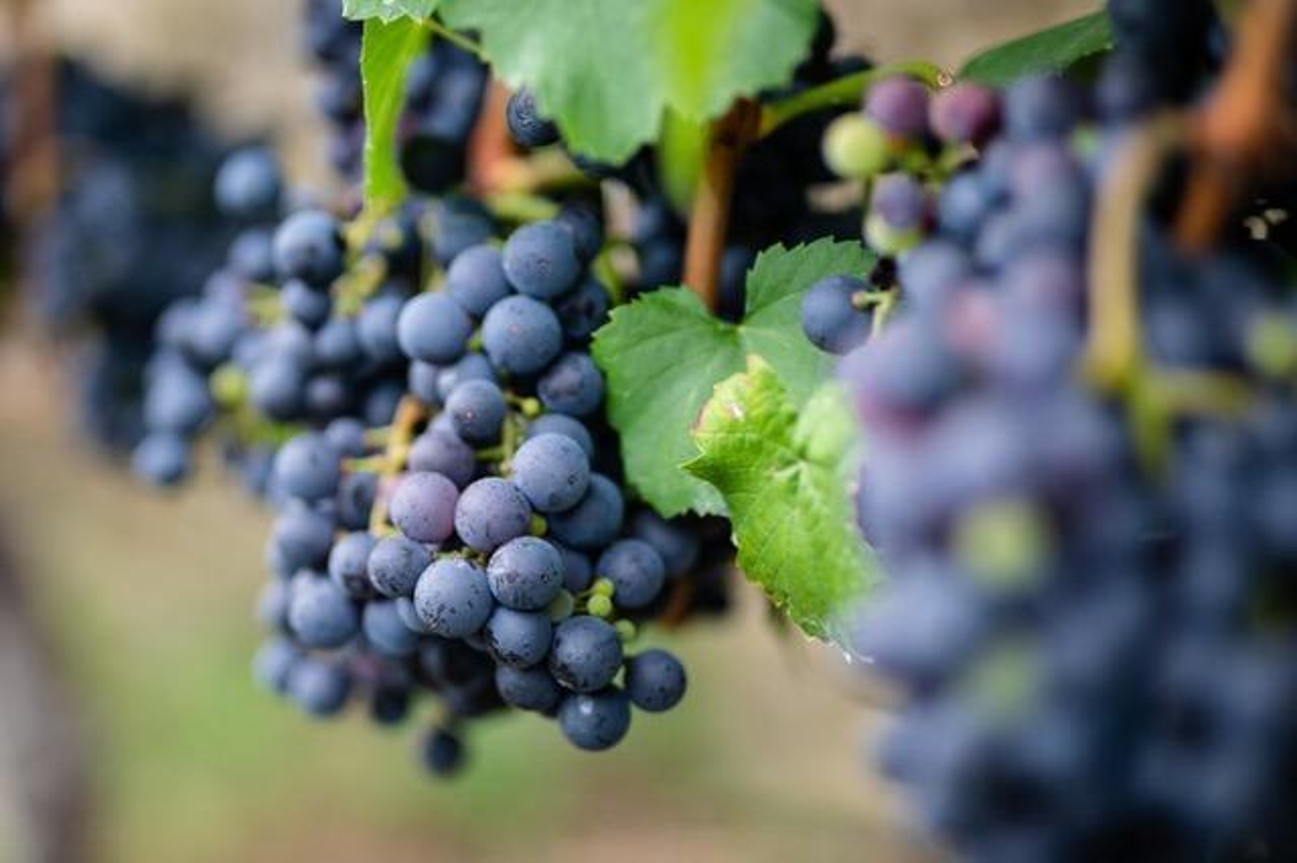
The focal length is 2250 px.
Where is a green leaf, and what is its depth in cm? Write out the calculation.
Location: (787, 493)
Edge pixels: (748, 361), (835, 633)
Size in the image = √((835 - 748)² + (633 - 361)²) = 286 px
Actual size ≈ 4.9 cm
Depth = focal length × actual size / size in the image = 2250 × 4.9 / 286 = 38.5 cm
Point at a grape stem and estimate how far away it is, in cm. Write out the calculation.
Location: (1121, 256)
Edge pixels: (1101, 389), (1146, 124)
Size in the image = √((1146 - 1101)² + (389 - 124)²) = 269 px
Actual size ≈ 3.5 cm
Depth = focal length × actual size / size in the image = 2250 × 3.5 / 269 = 29.3 cm
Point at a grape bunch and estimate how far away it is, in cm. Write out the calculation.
Location: (426, 466)
Edge pixels: (225, 169), (615, 740)
Size in the image = √((615 - 225)² + (740 - 169)²) = 691 px
Actual size ≈ 13.2 cm
Depth = focal length × actual size / size in the image = 2250 × 13.2 / 691 = 43.0 cm
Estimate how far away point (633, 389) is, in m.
0.424
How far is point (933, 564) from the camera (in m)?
0.294
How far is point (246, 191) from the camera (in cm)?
54.1
